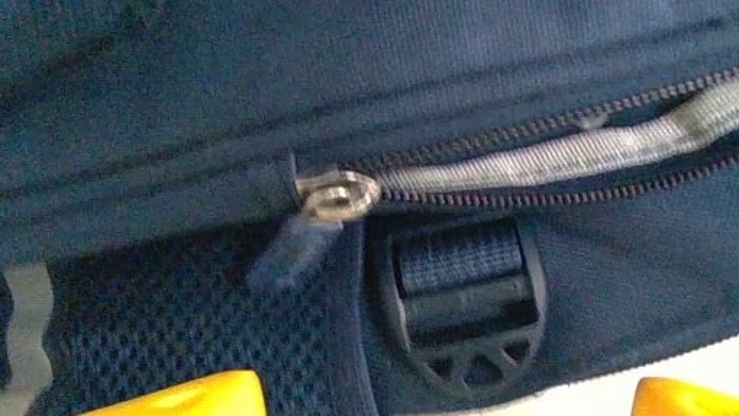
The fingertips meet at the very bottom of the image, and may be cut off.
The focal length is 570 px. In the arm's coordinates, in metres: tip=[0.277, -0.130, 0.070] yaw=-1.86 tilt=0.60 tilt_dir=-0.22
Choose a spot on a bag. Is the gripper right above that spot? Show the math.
Bag: pixel (467, 63)
Where the gripper would land: (451, 386)
Offset right in the picture ≈ 0.003 m
Offset up in the picture ≈ 0.052 m
Picture right, in the arm's axes = (cos(yaw), sin(yaw)) = (cos(-1.86), sin(-1.86)) = (-0.285, -0.958)
Picture up, in the arm's axes = (-sin(yaw), cos(yaw)) = (0.958, -0.285)
Move = offset right * picture right + offset up * picture up = 0.003 * (-0.285, -0.958) + 0.052 * (0.958, -0.285) = (0.049, -0.018) m
Target = tip + move = (0.277, -0.130) + (0.049, -0.018) = (0.326, -0.148) m
Length of the move = sqrt(0.049^2 + (-0.018)^2) = 0.052 m
Lined up (within 0.02 m)? 0.052 >= 0.02, so no
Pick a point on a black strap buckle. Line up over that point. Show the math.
Black strap buckle: pixel (464, 309)
Where the gripper would land: (451, 386)
Offset right in the picture ≈ 0.002 m
Offset up in the picture ≈ 0.014 m
Picture right, in the arm's axes = (cos(yaw), sin(yaw)) = (cos(-1.86), sin(-1.86)) = (-0.285, -0.958)
Picture up, in the arm's axes = (-sin(yaw), cos(yaw)) = (0.958, -0.285)
Move = offset right * picture right + offset up * picture up = 0.002 * (-0.285, -0.958) + 0.014 * (0.958, -0.285) = (0.013, -0.006) m
Target = tip + move = (0.277, -0.130) + (0.013, -0.006) = (0.290, -0.136) m
Length of the move = sqrt(0.013^2 + (-0.006)^2) = 0.014 m
Lined up before moving (within 0.02 m)? 0.014 < 0.02, so yes
